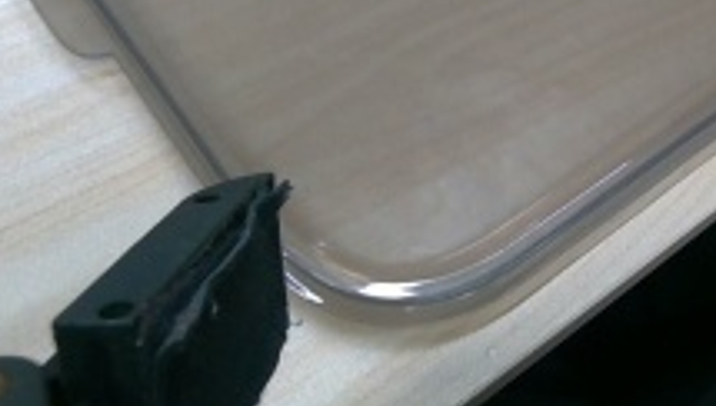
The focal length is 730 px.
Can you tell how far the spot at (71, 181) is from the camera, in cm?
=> Approximately 16.4 centimetres.
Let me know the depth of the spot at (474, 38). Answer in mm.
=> The spot at (474, 38) sits about 188 millimetres away.
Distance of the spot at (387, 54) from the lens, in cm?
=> Somewhere near 18.4 centimetres.
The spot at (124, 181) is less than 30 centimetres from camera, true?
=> Yes.
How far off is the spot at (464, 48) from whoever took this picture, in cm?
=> The camera is 18.6 centimetres from the spot at (464, 48).
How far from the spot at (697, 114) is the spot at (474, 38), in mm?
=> ~63 millimetres
